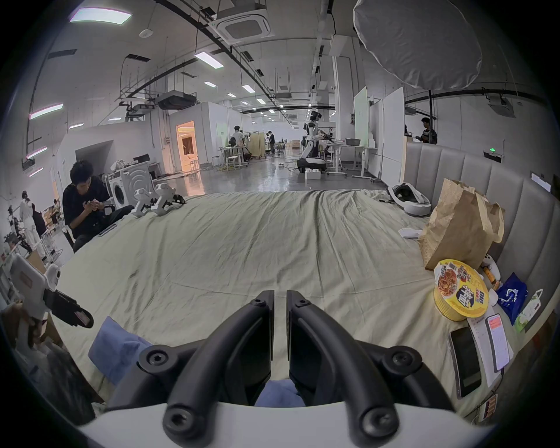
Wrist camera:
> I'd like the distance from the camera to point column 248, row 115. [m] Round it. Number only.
6.1
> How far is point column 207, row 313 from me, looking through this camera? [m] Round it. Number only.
0.3
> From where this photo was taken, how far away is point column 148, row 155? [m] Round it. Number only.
5.1
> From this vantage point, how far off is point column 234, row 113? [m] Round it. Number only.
6.1
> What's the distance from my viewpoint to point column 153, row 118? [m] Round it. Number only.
4.7
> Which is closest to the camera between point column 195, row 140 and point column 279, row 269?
point column 279, row 269
